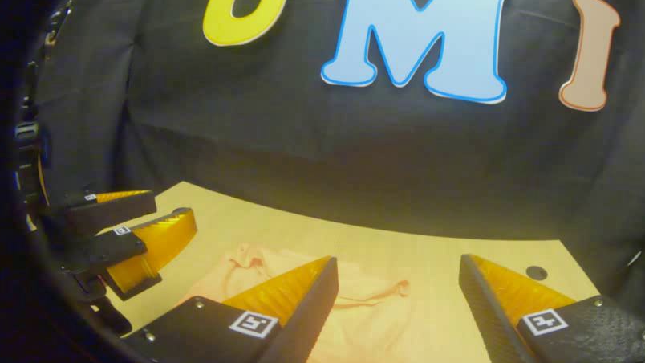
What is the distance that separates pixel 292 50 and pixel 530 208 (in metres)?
0.664

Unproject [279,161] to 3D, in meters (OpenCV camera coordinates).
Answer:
(-0.100, -0.048, 0.584)

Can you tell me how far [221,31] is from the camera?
49.0cm

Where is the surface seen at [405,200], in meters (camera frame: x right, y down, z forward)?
(0.176, 0.048, 0.528)

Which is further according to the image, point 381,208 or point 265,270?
point 381,208

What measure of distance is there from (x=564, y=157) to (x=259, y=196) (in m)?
0.734

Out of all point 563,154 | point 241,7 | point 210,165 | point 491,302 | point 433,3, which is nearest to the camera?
point 491,302

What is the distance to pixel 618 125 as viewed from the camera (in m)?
0.254

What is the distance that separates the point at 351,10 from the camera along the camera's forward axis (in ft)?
1.272

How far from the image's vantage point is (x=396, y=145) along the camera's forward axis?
0.473 meters

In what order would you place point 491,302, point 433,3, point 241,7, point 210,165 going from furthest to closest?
point 210,165, point 241,7, point 433,3, point 491,302

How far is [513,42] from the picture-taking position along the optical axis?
29.1cm

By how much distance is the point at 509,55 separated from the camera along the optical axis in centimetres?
30.8

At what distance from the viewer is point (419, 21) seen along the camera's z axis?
1.143 ft

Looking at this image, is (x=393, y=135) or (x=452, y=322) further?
(x=393, y=135)

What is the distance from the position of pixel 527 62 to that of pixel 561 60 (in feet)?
0.266

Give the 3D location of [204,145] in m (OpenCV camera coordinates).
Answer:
(-0.329, -0.095, 0.641)

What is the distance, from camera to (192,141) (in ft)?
2.145

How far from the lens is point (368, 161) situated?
0.509 m

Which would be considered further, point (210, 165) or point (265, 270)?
point (210, 165)

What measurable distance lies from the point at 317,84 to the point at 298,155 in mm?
175

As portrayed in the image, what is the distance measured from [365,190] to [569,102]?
1.594 feet

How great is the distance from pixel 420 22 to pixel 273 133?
39.5 cm
